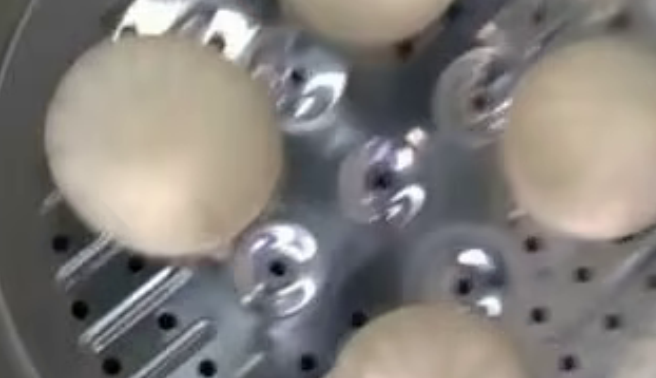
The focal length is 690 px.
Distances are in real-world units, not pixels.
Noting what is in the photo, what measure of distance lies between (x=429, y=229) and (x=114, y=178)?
0.11 meters

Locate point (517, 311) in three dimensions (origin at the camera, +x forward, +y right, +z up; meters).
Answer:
(0.258, 0.074, -0.047)

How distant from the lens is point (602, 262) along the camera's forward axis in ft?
0.84

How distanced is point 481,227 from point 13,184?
171 millimetres

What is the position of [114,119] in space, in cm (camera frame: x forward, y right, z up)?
(22.6, -6.3, 2.0)

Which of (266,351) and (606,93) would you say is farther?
(266,351)

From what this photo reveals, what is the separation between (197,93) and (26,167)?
0.269 feet

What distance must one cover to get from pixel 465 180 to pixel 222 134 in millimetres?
93

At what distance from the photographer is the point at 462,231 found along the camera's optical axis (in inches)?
10.30

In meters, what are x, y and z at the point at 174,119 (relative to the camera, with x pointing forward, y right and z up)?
(0.225, -0.046, 0.021)

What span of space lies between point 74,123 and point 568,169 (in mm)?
161

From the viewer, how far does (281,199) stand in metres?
0.27

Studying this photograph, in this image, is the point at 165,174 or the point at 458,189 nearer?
the point at 165,174

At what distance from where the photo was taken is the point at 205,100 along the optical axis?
0.23 m

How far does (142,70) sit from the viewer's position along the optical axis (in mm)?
231

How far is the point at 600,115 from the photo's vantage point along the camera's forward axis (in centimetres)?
22.5

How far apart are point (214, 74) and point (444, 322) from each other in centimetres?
10.9

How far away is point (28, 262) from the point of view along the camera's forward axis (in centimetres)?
26.6

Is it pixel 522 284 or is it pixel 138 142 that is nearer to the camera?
pixel 138 142

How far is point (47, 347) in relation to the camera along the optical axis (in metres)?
0.26

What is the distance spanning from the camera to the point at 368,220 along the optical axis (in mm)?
264
